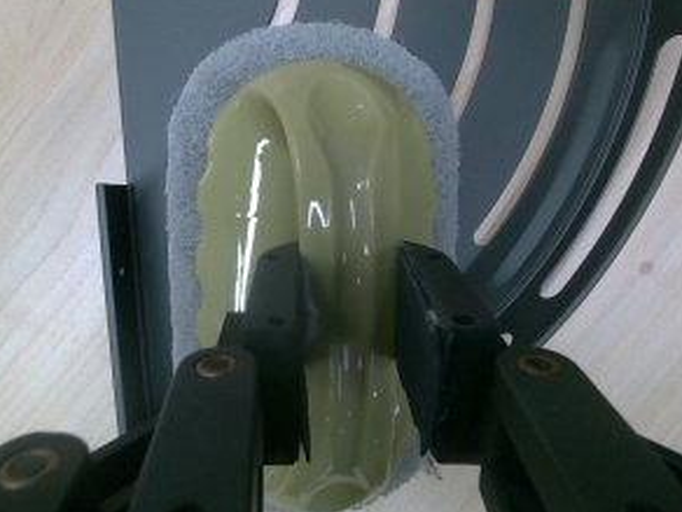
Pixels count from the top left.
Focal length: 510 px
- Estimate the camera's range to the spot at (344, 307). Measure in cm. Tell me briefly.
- From the lens, the spot at (344, 307) is about 10.0 centimetres away.
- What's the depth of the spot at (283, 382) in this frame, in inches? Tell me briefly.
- From the viewpoint of this photo, the spot at (283, 382) is 3.0 inches away.
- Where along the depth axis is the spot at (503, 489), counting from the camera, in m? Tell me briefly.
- The spot at (503, 489) lies at roughly 0.074 metres from the camera.
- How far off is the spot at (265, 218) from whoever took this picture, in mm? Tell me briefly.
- Relative to the camera, the spot at (265, 218) sits at a depth of 107 millimetres.
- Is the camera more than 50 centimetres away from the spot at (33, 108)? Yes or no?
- no
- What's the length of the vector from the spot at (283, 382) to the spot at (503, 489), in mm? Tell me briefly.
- Going straight from the spot at (283, 382) to the spot at (503, 489) covers 35 millimetres.
